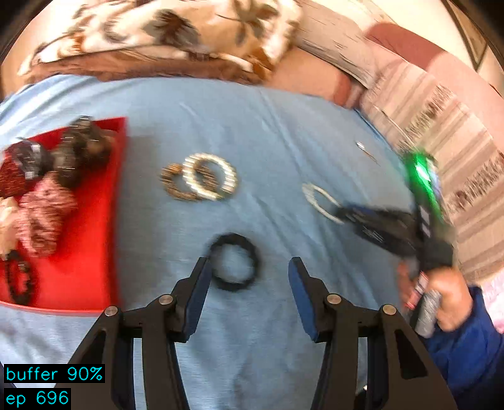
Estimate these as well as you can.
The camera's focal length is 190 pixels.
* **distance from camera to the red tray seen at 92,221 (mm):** 146
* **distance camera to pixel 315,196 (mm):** 268
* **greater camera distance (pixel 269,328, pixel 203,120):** pixel 203,120
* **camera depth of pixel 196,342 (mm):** 126
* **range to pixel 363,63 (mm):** 422
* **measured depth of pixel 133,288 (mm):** 135
